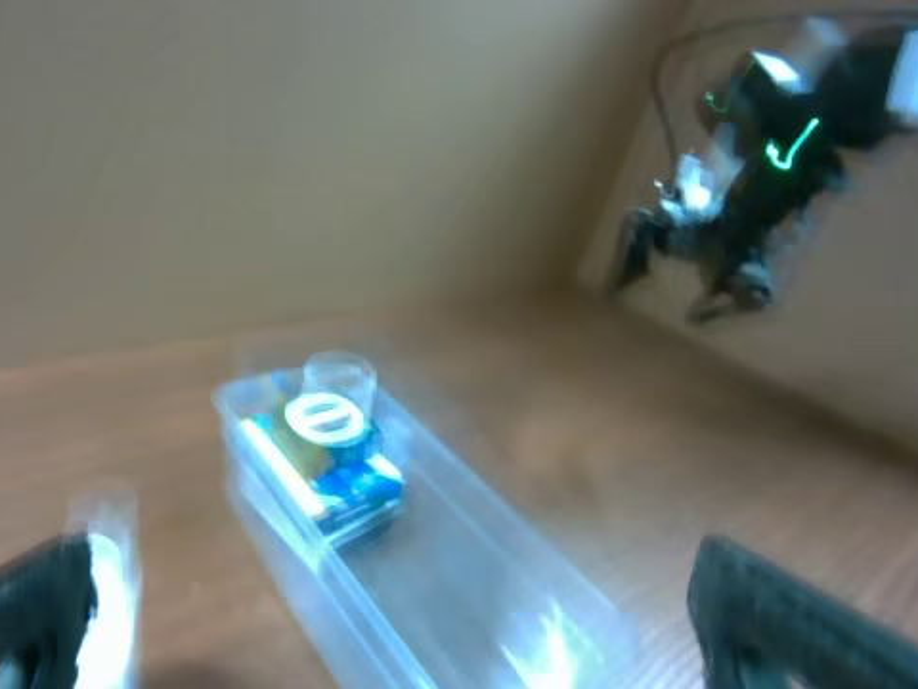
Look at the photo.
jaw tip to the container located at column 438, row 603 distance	0.38 m
